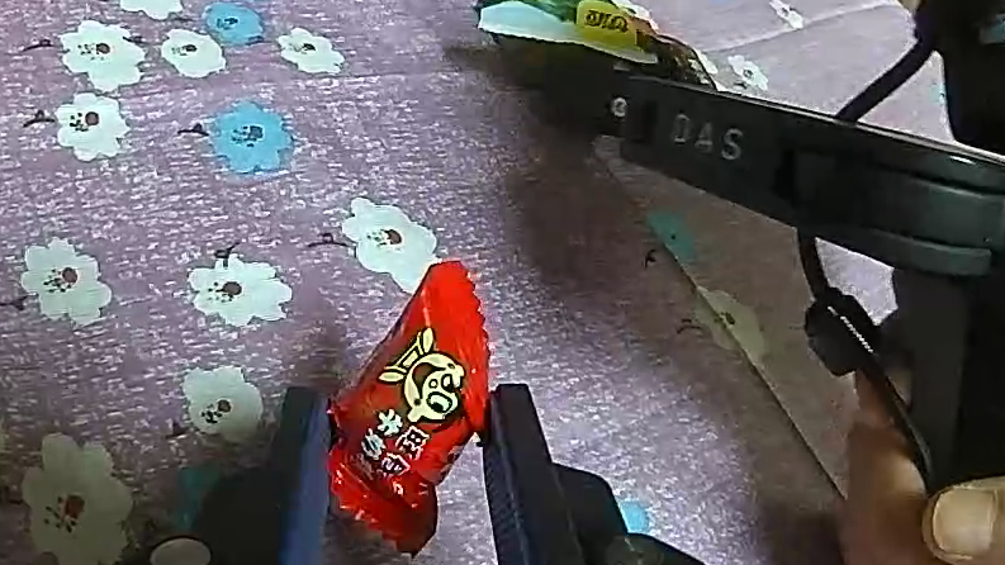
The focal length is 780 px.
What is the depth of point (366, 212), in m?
0.194
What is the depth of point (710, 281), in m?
0.216
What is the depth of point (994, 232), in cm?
9.8
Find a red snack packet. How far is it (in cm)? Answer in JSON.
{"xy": [415, 406], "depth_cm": 11.2}
